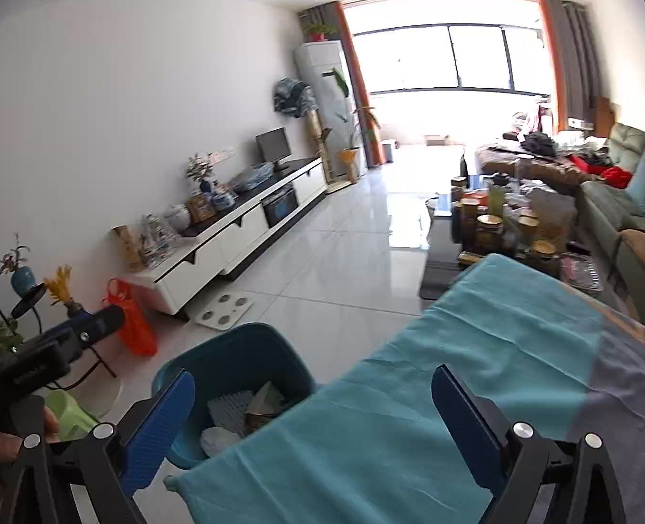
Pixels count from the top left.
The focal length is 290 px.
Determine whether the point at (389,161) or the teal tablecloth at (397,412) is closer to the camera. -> teal tablecloth at (397,412)
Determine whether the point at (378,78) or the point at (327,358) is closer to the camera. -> point at (327,358)
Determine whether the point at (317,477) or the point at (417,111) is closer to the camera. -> point at (317,477)
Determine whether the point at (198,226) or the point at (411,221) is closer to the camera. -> point at (198,226)
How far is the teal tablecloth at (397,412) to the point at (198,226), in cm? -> 179
